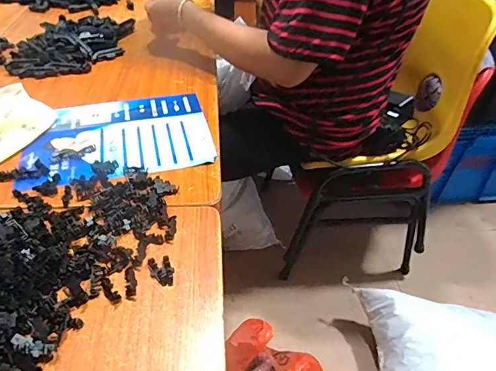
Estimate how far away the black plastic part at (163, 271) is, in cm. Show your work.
Endpoints: (164, 255), (164, 286)
Real size ≈ 3.3 cm
Apparent size = 286 − 255 = 31 px
Focal length ≈ 410 px
Depth = focal length × real size ÷ apparent size = 410 × 3.3 ÷ 31 = 43.6 cm
